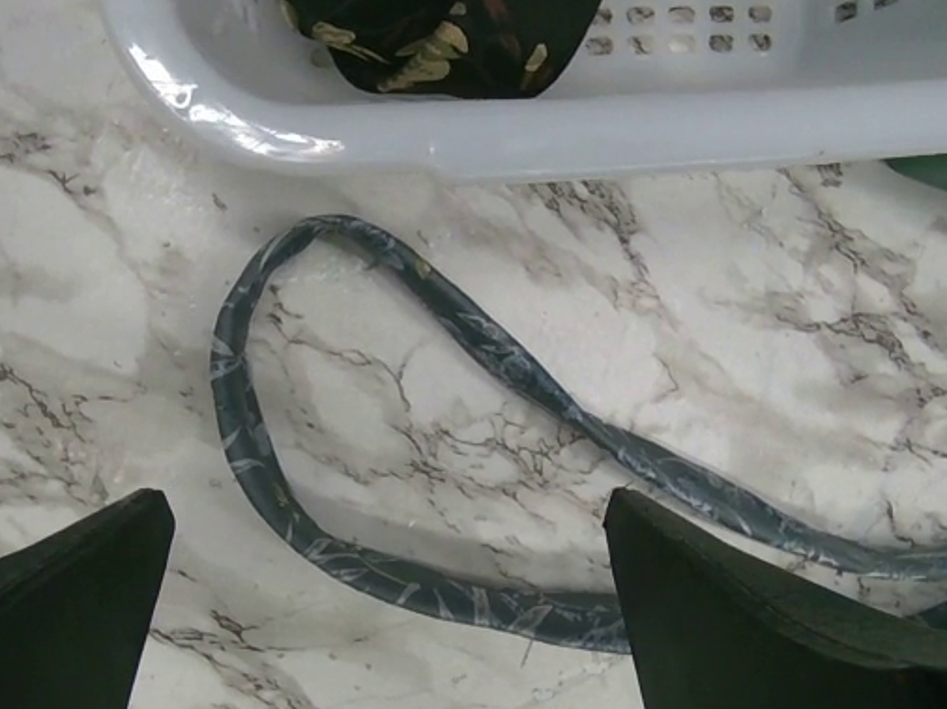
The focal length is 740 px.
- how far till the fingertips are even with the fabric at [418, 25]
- roughly 12.1 centimetres
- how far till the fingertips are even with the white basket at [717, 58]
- roughly 19.1 centimetres
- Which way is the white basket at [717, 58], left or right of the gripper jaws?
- right
